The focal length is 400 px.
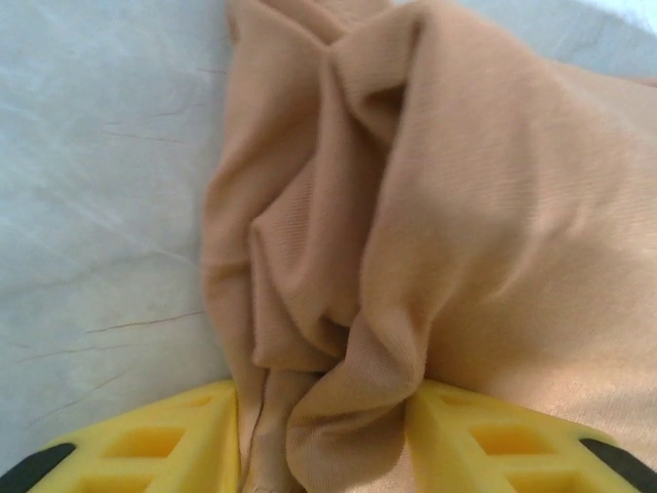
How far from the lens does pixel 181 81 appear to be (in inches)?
2.78

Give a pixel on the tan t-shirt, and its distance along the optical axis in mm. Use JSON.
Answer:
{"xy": [411, 205], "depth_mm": 63}

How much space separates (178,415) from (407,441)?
0.049 meters

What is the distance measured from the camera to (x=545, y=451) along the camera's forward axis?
61 millimetres

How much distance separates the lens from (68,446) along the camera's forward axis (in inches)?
2.47

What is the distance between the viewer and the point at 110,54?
6.5cm

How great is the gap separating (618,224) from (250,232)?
0.065 metres

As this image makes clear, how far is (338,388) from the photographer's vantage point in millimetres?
75

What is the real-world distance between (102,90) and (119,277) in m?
0.033

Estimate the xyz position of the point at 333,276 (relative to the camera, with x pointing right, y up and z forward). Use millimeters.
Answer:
(2, -5, 74)

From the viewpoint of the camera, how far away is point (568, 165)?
6.5cm

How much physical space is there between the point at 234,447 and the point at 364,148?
0.062 m

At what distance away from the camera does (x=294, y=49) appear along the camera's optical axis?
0.230 feet

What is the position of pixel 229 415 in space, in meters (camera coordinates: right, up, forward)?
(-0.018, -0.032, 0.076)

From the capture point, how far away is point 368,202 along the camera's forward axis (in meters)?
0.072

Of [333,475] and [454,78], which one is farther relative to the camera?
[333,475]
